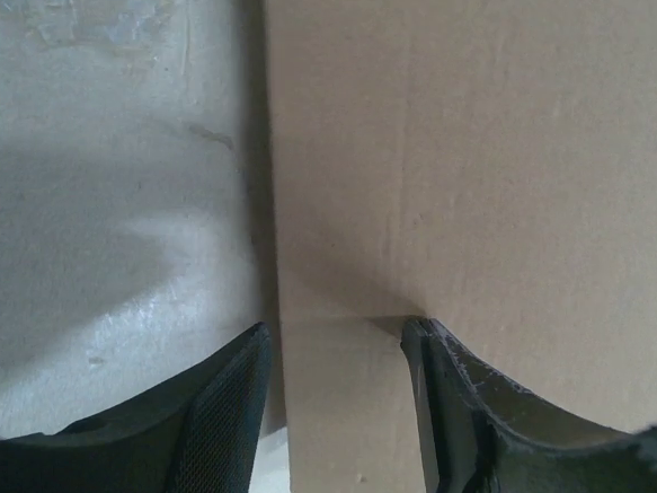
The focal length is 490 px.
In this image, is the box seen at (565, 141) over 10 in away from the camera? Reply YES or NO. NO
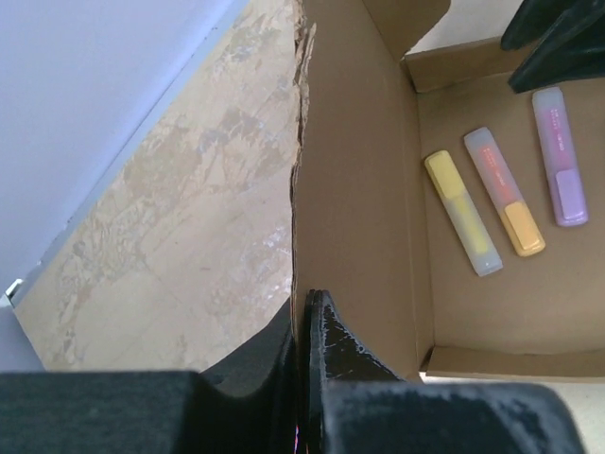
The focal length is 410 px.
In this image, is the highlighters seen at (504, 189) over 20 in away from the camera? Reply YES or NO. NO
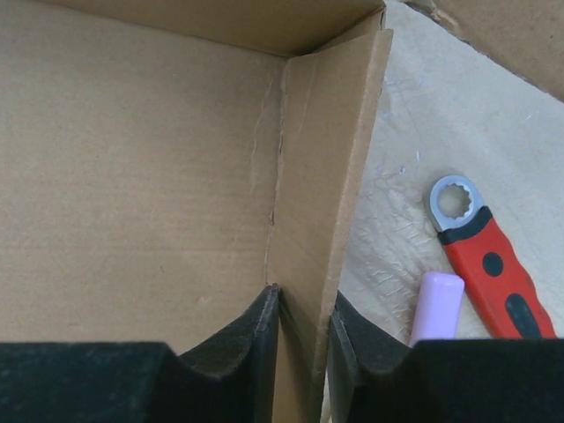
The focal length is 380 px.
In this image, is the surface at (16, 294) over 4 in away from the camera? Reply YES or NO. YES
